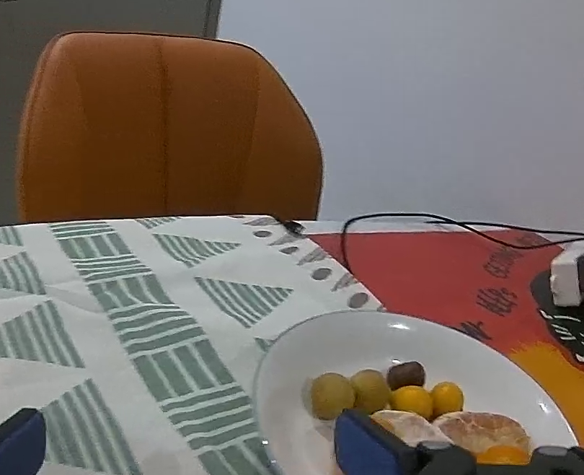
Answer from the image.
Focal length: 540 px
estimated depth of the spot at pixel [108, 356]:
306 mm.
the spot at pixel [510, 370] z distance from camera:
337 mm.
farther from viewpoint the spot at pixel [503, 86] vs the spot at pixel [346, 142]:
The spot at pixel [346, 142].
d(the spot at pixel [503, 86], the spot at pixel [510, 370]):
679 mm.
